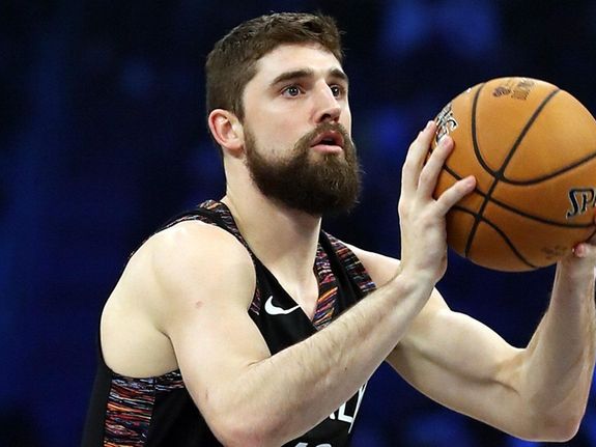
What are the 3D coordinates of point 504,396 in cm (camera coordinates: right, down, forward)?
(62, 52, 634)

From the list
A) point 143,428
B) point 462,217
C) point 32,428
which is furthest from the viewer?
point 32,428

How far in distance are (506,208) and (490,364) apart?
172 centimetres

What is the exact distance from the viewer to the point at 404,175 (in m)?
4.92

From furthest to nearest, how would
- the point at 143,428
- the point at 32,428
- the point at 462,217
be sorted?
the point at 32,428 > the point at 143,428 > the point at 462,217

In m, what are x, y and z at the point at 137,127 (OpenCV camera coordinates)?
(-0.75, -0.45, 9.98)

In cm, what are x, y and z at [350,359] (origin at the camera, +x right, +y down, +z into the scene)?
(12, 31, 491)

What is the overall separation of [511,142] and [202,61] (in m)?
5.60

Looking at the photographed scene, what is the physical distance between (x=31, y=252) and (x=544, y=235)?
525 cm

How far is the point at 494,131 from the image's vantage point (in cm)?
478

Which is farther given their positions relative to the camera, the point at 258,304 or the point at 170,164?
the point at 170,164

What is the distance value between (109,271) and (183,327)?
4622 millimetres

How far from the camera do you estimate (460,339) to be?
21.4ft

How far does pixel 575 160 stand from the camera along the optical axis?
15.6ft

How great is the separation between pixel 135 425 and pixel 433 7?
5213 mm

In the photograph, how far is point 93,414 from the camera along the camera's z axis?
240 inches

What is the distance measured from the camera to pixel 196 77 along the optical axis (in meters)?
10.2

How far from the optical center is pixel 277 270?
6.27 m

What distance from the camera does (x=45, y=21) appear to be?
10.1 metres

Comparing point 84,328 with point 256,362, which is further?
point 84,328

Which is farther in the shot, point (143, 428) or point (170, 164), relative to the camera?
point (170, 164)

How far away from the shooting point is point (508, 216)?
4747 mm

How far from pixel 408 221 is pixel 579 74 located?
5.98m
